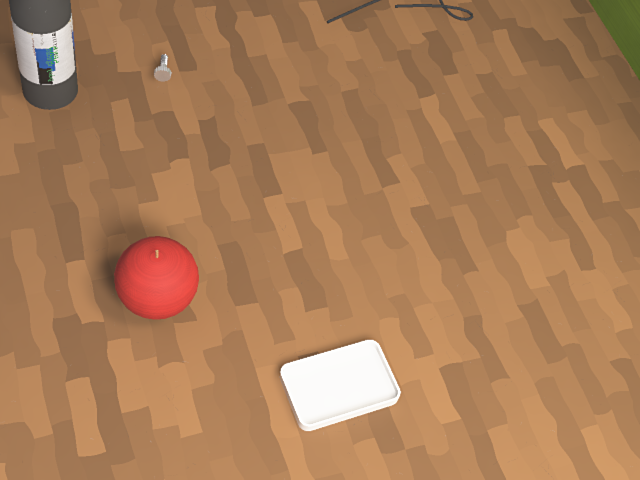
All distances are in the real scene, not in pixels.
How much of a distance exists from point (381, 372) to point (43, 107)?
0.47m

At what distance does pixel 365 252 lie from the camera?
1.09 metres

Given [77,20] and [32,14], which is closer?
[32,14]

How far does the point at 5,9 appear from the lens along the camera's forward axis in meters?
1.22

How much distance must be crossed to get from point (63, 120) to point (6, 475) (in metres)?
0.40

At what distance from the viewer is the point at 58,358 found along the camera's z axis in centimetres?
98.0

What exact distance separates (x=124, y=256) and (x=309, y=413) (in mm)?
227

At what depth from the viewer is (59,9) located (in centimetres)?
103.7

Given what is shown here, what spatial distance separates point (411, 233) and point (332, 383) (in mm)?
203

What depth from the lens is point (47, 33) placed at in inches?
41.36

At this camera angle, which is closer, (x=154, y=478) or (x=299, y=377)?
(x=154, y=478)

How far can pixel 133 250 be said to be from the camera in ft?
3.21

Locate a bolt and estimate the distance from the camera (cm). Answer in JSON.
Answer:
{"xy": [162, 70], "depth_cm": 117.3}

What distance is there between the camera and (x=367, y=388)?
100.2 cm

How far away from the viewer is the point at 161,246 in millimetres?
979

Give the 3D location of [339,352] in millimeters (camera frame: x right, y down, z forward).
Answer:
(19, 109, 1017)

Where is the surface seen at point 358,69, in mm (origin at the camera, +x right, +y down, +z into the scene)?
(46, -202, 1239)
